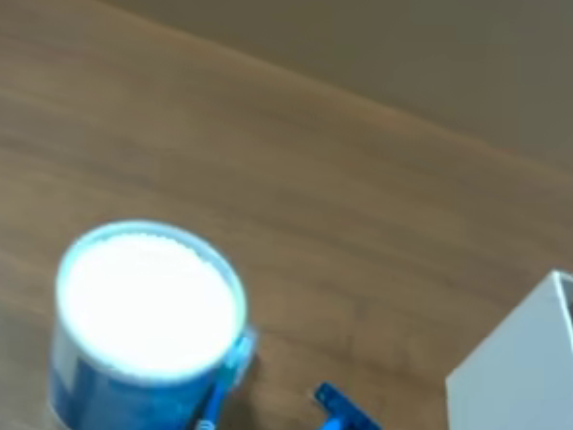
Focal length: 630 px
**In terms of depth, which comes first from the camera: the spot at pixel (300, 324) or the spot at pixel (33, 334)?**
the spot at pixel (33, 334)

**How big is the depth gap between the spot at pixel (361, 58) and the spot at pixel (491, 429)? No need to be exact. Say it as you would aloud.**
two hundred eighty-three millimetres

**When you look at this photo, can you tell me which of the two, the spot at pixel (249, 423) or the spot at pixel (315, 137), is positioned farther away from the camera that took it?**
the spot at pixel (315, 137)

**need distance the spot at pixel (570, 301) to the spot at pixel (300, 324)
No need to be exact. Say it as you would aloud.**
one hundred forty-six millimetres

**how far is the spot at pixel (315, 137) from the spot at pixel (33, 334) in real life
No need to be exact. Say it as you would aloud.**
three hundred ten millimetres

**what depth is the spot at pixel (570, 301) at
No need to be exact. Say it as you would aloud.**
three hundred thirty-nine millimetres

